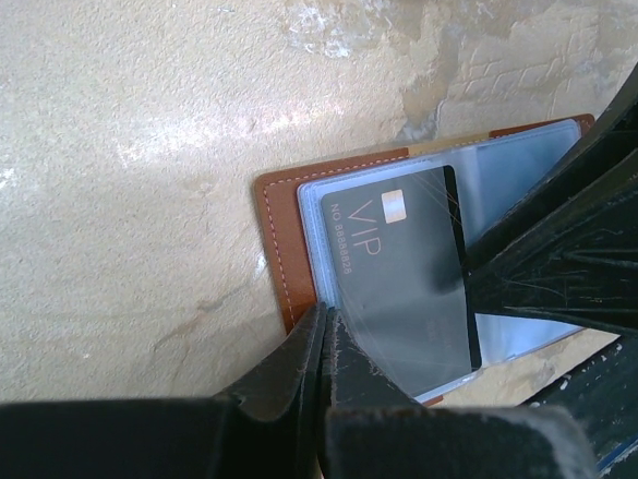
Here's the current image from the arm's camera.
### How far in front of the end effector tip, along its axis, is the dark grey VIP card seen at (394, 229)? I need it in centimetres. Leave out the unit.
2.7

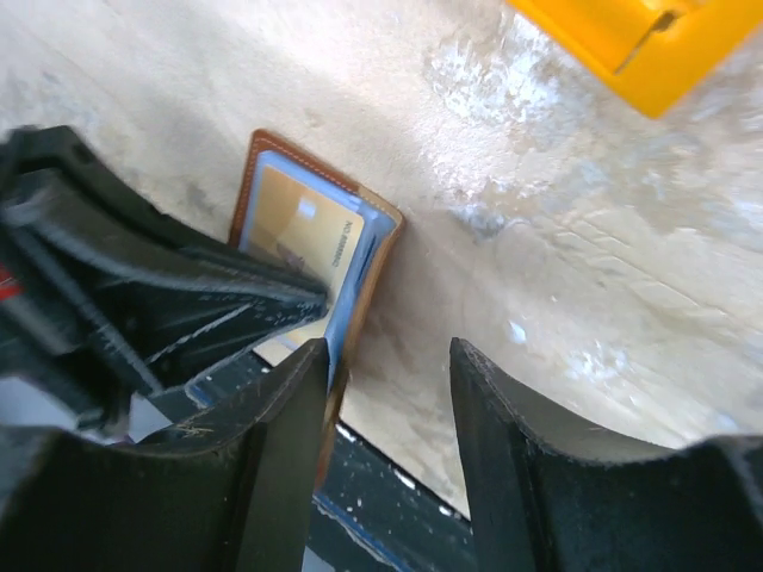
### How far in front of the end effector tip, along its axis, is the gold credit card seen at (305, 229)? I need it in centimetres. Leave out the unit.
7.8

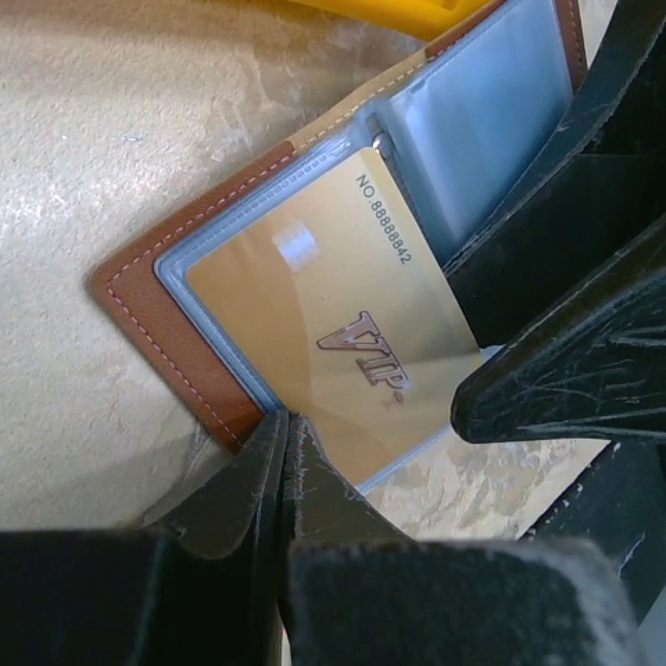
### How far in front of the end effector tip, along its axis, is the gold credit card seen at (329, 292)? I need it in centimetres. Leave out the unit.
1.5

